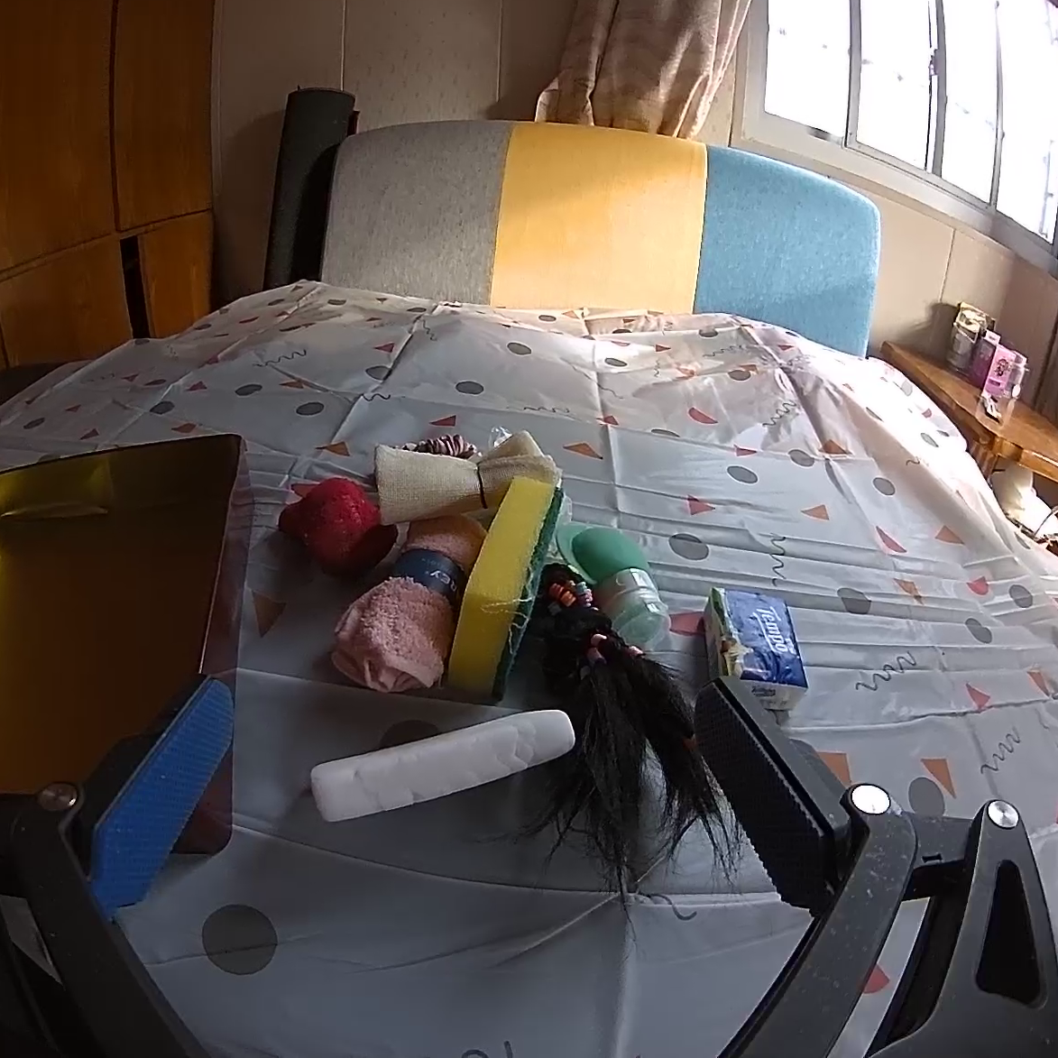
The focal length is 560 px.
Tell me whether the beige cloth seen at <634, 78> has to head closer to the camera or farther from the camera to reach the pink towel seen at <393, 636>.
Closer
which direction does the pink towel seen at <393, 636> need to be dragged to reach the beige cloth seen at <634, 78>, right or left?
Right
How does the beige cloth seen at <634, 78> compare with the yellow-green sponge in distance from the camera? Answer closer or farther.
Farther
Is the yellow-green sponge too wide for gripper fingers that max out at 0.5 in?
Yep
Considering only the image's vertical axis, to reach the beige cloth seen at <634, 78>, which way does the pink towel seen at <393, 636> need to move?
Up
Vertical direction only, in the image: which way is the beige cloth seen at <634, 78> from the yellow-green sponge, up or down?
Up
